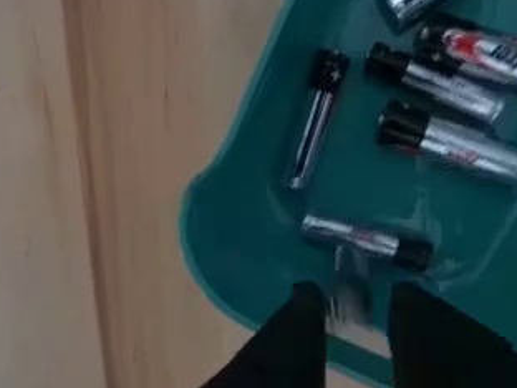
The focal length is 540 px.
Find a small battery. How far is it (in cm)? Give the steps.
Pixel: (405, 251)
Edges: (302, 229), (431, 258)
Size in the image = √((431 - 302)² + (258 - 229)²) = 132 px
True size ≈ 4.3 cm
Depth = focal length · true size / size in the image = 540 · 4.3 / 132 = 17.6 cm
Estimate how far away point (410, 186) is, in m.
0.176
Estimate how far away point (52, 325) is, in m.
0.199
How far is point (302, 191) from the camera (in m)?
0.177
